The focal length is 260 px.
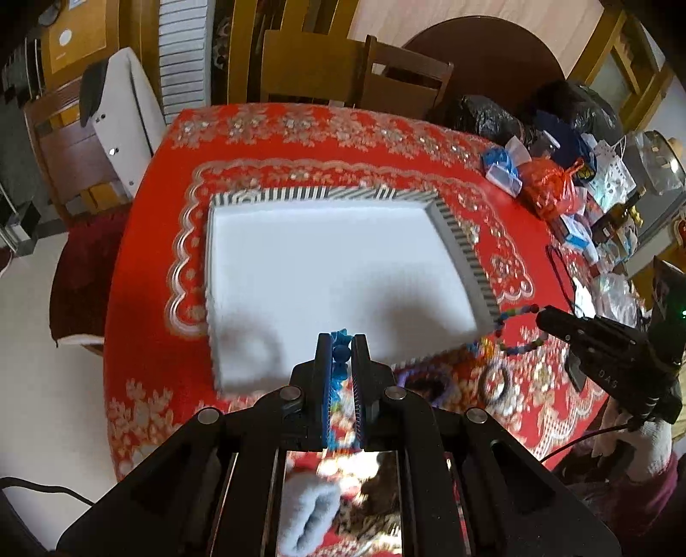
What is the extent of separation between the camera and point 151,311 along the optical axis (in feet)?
0.751

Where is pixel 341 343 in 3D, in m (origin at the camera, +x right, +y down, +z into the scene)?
(0.000, 0.029, 0.121)

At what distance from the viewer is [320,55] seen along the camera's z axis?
0.678m

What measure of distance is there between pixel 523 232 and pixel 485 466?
0.584 m

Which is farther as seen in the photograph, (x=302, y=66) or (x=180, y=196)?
(x=302, y=66)

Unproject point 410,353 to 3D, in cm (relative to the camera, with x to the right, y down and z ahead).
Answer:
(7.7, 8.1, 27.6)

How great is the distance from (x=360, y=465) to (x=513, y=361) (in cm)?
25.5

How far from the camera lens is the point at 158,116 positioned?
0.545 metres

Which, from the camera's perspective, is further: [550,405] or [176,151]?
[176,151]

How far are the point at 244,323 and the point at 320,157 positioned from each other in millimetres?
305

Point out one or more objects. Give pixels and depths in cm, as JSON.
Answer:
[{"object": "striped tray", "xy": [461, 247], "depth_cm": 34.8}]

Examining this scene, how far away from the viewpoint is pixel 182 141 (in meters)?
0.367

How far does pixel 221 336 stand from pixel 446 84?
3.815ft

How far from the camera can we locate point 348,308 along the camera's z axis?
0.936 ft

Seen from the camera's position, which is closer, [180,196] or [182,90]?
[180,196]

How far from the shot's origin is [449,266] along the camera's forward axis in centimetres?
35.3

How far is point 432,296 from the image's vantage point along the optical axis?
0.320 meters

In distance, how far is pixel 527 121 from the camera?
932 millimetres
